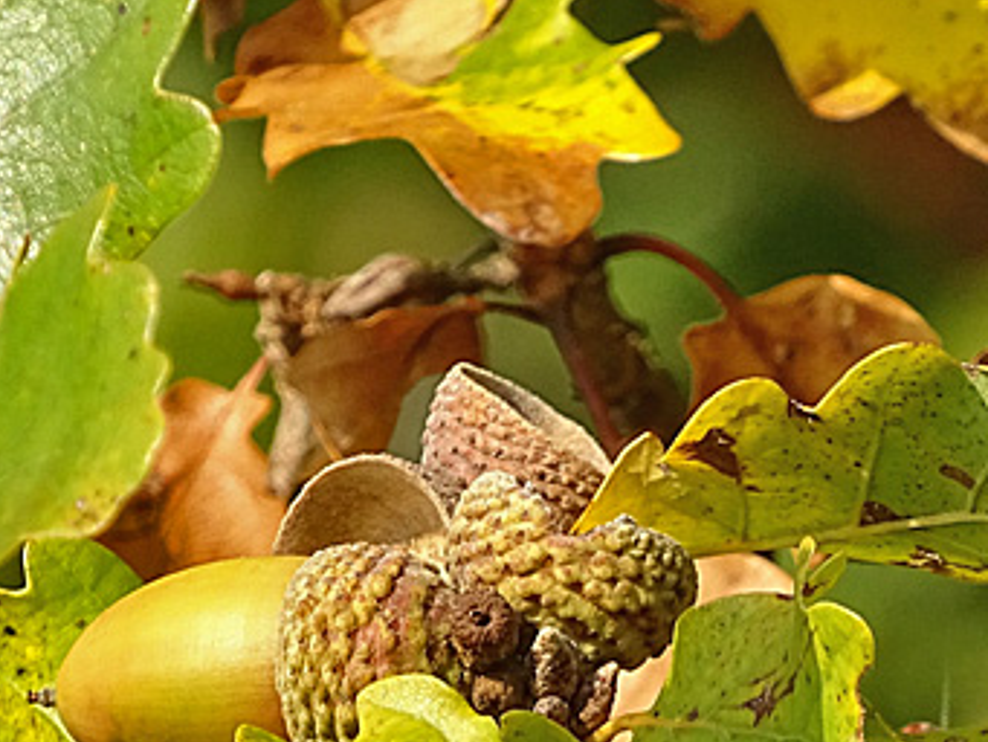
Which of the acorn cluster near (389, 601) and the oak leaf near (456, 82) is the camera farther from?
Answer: The oak leaf.
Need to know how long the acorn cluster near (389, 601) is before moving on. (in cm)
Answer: Approximately 4cm.
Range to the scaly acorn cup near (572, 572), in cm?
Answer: Approximately 24cm.
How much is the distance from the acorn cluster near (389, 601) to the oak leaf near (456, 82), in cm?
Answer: Approximately 8cm.
